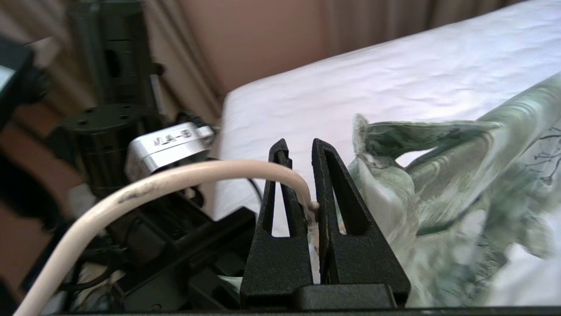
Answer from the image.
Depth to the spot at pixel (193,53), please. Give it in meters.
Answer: I'd say 1.47 m.
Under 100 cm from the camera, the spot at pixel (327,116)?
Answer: yes
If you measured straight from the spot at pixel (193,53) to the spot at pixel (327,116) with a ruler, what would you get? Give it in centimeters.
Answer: Around 104 cm.
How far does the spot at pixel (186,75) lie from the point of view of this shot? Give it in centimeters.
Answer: 151 cm, roughly.
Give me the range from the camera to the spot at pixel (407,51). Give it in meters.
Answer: Its depth is about 0.80 m.
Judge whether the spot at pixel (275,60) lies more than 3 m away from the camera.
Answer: no
